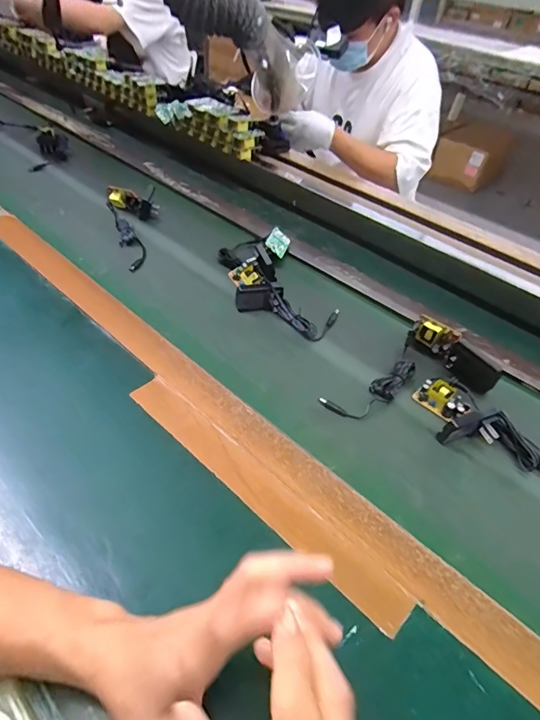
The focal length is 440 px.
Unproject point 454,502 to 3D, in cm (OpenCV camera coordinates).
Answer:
(19.2, 14.8, 45.6)

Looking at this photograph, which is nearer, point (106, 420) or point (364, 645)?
point (364, 645)

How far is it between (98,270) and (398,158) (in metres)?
0.837

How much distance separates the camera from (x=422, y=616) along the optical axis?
1.215 ft

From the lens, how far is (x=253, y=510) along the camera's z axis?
16.51 inches

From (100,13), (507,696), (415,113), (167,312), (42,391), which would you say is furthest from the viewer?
(100,13)

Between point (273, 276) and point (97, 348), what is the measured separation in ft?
0.924

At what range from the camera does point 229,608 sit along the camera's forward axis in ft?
0.841

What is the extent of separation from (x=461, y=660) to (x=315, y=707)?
219mm

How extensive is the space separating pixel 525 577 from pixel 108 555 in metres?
0.382

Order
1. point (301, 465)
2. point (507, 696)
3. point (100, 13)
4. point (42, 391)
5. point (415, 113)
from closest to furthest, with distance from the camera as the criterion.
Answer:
point (507, 696) < point (301, 465) < point (42, 391) < point (415, 113) < point (100, 13)

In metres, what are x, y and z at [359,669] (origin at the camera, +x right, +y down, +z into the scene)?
(0.070, 0.240, 0.341)

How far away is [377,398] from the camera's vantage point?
1.789 ft

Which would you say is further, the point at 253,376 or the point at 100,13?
the point at 100,13

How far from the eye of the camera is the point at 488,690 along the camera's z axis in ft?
1.099

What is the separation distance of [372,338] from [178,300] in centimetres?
30.4

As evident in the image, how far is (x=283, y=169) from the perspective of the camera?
0.987 meters

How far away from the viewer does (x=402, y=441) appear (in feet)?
1.658

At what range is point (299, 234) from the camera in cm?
86.2

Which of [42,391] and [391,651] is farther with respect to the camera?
[42,391]

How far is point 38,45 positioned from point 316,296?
1280 mm

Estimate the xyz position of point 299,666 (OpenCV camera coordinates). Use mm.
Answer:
(14, 143, 205)

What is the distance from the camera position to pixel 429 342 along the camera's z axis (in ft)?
2.021
